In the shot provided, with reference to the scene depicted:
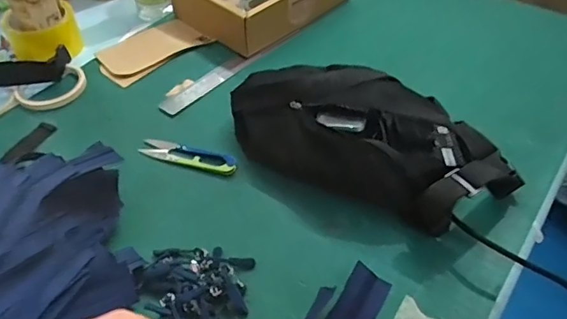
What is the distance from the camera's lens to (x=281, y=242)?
0.490 metres

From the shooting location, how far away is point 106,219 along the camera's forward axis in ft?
1.646

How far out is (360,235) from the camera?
48.7 cm

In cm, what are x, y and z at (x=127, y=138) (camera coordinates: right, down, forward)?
(-18.5, -2.5, 58.2)

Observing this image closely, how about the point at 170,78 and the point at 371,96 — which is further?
the point at 170,78

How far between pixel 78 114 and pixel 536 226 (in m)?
0.547

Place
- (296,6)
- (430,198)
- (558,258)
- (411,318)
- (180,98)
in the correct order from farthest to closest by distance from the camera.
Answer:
(558,258) → (296,6) → (180,98) → (430,198) → (411,318)

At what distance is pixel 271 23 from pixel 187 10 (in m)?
0.135

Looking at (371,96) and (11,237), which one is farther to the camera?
(371,96)

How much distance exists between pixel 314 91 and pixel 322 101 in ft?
0.046

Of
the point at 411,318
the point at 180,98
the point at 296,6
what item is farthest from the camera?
the point at 296,6

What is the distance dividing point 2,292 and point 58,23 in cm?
41.5

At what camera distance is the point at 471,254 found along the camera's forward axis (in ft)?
1.569

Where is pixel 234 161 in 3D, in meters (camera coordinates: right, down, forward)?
(-0.056, 0.003, 0.552)

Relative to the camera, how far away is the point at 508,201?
0.514 meters

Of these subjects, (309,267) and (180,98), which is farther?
(180,98)

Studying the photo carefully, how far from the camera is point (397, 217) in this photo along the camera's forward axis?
19.34 inches

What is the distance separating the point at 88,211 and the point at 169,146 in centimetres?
12.5

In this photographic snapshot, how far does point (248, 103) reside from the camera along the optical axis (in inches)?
21.55

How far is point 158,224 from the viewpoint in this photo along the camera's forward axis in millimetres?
512

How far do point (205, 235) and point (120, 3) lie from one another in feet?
1.672

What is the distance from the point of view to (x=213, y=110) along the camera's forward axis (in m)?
0.616

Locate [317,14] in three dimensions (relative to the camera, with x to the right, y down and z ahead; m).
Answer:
(0.053, -0.224, 0.756)
